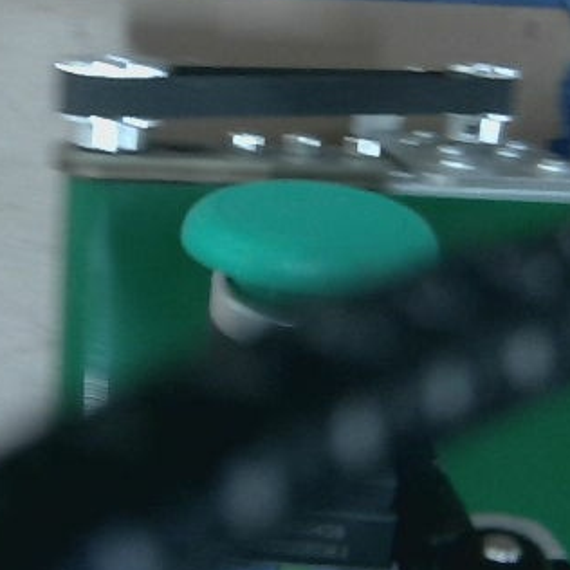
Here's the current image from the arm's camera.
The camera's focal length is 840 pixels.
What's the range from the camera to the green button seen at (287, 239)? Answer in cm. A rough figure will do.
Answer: The depth is 14 cm.
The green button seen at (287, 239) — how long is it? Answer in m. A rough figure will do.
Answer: close to 0.04 m
